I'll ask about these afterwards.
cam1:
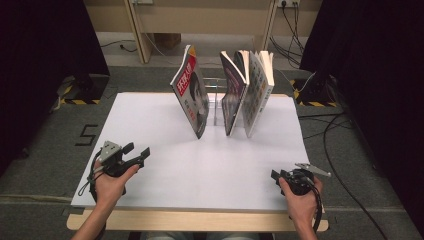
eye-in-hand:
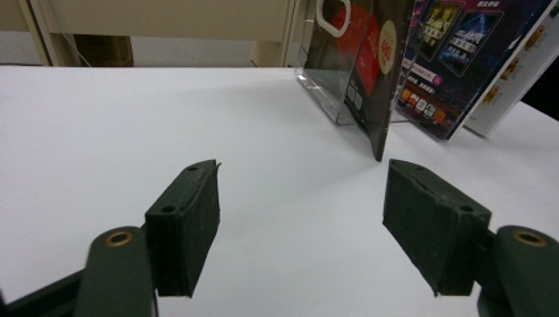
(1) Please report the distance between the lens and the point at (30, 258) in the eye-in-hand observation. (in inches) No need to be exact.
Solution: 7 inches
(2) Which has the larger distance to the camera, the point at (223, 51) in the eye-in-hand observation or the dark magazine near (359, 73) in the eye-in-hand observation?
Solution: The point at (223, 51) in the eye-in-hand observation
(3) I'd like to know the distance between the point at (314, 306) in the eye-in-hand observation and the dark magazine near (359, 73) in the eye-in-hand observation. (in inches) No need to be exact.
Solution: 10 inches
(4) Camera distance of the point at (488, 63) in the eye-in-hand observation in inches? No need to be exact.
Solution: 12 inches
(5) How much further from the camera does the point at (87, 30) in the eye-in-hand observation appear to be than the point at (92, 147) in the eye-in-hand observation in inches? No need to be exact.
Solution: 41 inches
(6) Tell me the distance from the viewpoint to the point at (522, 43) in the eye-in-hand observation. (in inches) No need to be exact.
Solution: 11 inches
